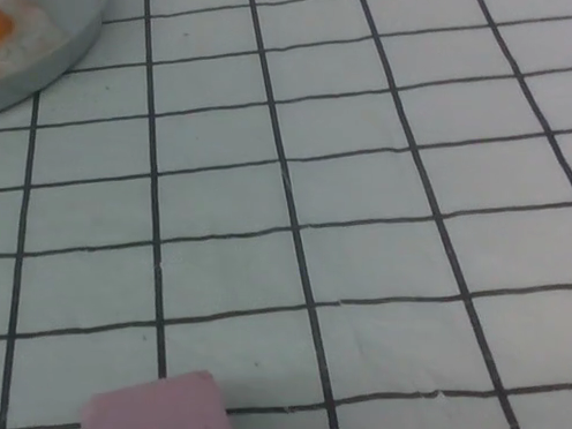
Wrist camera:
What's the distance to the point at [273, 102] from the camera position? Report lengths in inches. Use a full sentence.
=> Looking through the camera, the point at [273, 102] is about 16.6 in away.
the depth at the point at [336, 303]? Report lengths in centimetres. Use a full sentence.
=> The distance between the lens and the point at [336, 303] is 33.1 cm.
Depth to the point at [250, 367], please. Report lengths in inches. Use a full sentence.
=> In camera coordinates, the point at [250, 367] has a depth of 12.2 in.
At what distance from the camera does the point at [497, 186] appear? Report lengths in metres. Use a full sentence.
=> The estimated depth of the point at [497, 186] from the camera is 0.374 m.
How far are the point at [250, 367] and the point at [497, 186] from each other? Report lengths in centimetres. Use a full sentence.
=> A straight line from the point at [250, 367] to the point at [497, 186] would be 11.7 cm long.
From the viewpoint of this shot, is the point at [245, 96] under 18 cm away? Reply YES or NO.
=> NO
